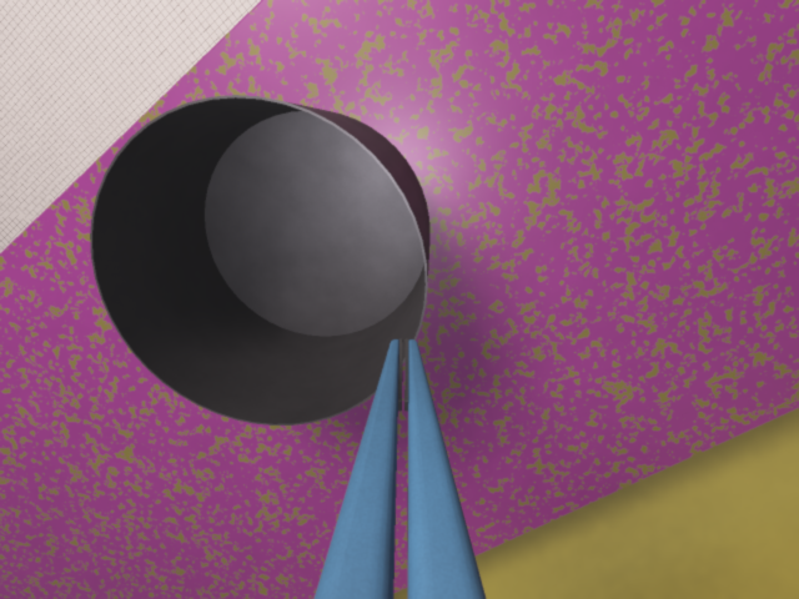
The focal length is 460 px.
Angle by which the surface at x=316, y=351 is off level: 90 degrees
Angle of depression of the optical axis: 70 degrees
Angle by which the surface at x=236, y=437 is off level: 0 degrees
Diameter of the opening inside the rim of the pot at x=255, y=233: 20.6cm
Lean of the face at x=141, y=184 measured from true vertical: 0 degrees
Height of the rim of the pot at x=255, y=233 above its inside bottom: 14.4cm
